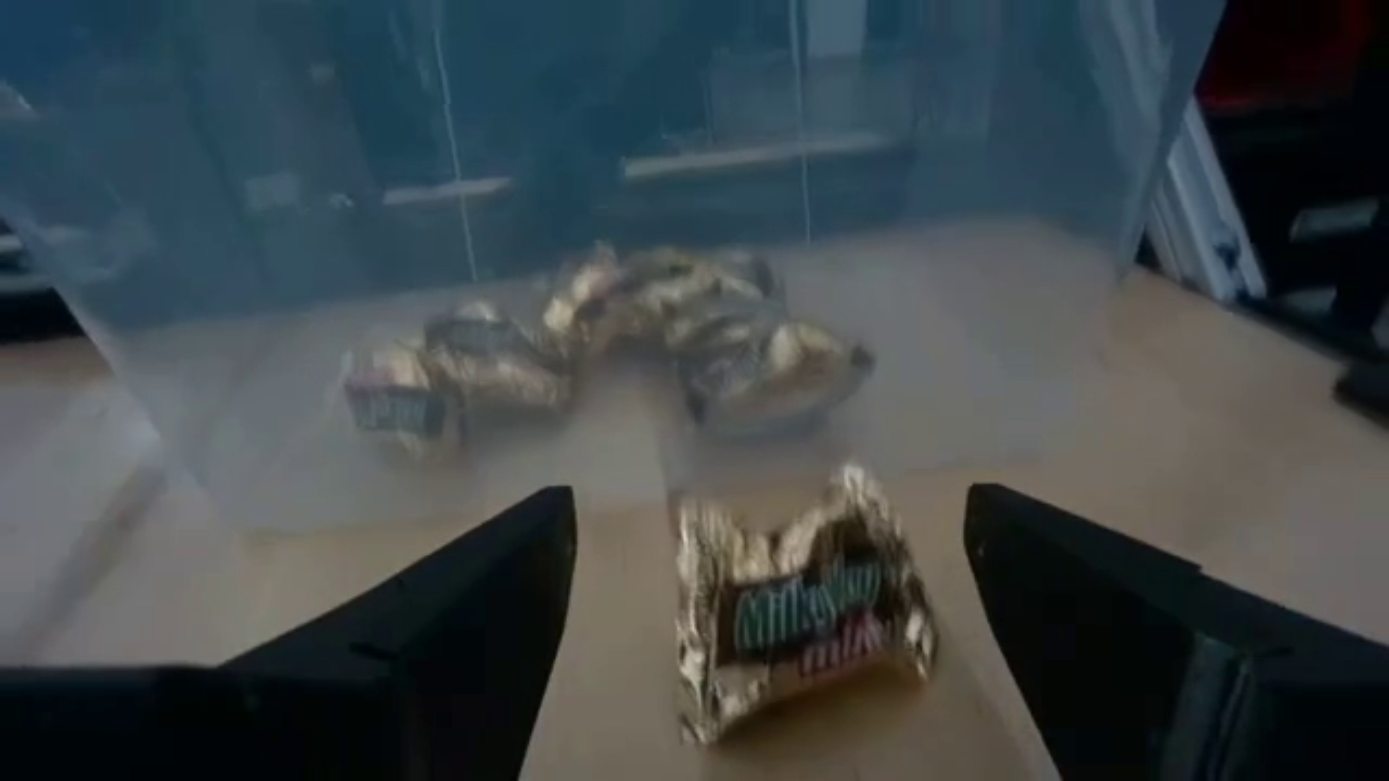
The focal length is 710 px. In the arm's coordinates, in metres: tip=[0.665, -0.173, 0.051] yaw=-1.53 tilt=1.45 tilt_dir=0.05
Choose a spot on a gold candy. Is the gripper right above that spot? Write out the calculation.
Gold candy: pixel (801, 597)
Going straight down, the gripper lands at: (765, 569)
Error right in the image ≈ 0.006 m
Error up in the image ≈ -0.003 m
Image right, in the arm's axes = (cos(yaw), sin(yaw)) = (cos(-1.53), sin(-1.53)) = (0.041, -0.999)
Image up, in the arm's axes = (-sin(yaw), cos(yaw)) = (0.999, 0.041)
Move = error right * image right + error up * image up = 0.006 * (0.041, -0.999) + (-0.003) * (0.999, 0.041) = (-0.003, -0.006) m
Goal = tip + move = (0.665, -0.173) + (-0.003, -0.006) = (0.662, -0.179) m
Distance to move = sqrt((-0.003)^2 + (-0.006)^2) = 0.007 m
Lined up (within 0.02 m)? 0.007 < 0.02, so yes
